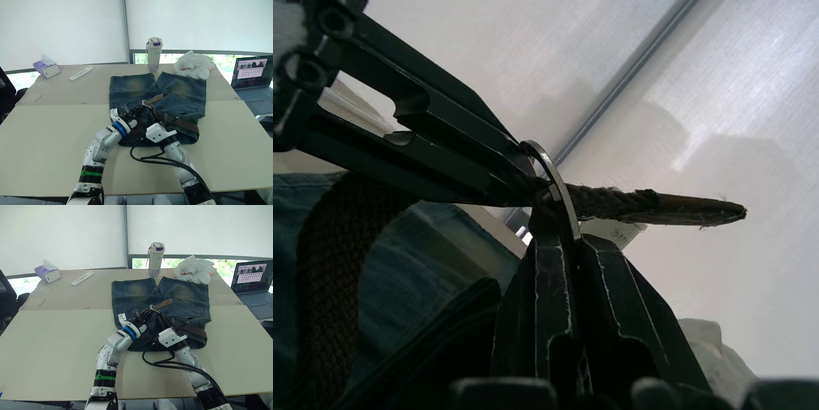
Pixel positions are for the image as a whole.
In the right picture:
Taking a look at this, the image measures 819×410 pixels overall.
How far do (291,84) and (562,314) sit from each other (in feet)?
0.24

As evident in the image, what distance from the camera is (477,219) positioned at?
0.56 m

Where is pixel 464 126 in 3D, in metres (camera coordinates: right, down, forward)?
(-0.022, -0.020, 0.088)

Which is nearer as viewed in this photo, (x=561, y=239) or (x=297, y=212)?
(x=561, y=239)

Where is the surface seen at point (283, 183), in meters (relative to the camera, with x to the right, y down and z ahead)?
(-0.200, -0.016, 0.251)

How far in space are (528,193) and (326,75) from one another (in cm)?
5.9

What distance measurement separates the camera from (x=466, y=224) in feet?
1.58

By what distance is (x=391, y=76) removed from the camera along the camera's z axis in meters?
0.08

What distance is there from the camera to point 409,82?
8.1 cm

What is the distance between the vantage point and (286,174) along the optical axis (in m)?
0.27

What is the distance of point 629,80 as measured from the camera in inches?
32.97

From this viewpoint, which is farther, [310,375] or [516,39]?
[516,39]

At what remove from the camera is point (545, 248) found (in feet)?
0.26

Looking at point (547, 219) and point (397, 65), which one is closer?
point (397, 65)

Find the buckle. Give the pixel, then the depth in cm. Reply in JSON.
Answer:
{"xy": [560, 192], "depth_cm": 9.6}

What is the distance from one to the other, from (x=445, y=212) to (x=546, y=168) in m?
0.39

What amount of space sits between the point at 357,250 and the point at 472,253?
29.6 centimetres

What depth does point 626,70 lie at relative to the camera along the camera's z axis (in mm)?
836
